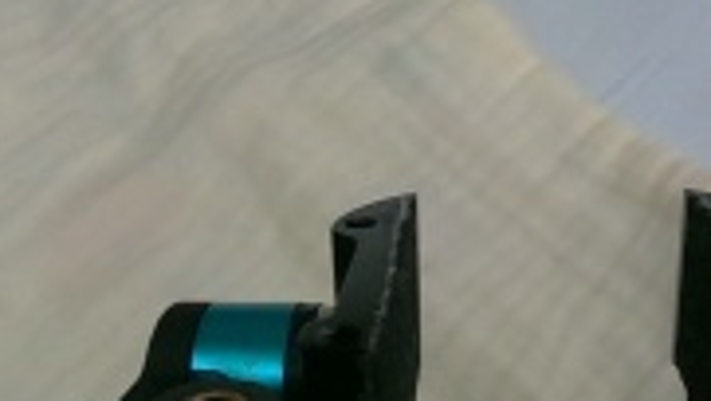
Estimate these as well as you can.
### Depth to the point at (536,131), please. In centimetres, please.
About 21.0 centimetres.

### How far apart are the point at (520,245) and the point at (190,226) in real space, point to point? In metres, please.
Looks like 0.080 metres.

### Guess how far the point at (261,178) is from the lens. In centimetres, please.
Maybe 21.7 centimetres.

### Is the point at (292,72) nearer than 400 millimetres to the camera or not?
Yes.

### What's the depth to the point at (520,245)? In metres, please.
It's roughly 0.193 metres from the lens.

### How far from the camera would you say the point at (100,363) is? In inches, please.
It's roughly 7.8 inches from the lens.

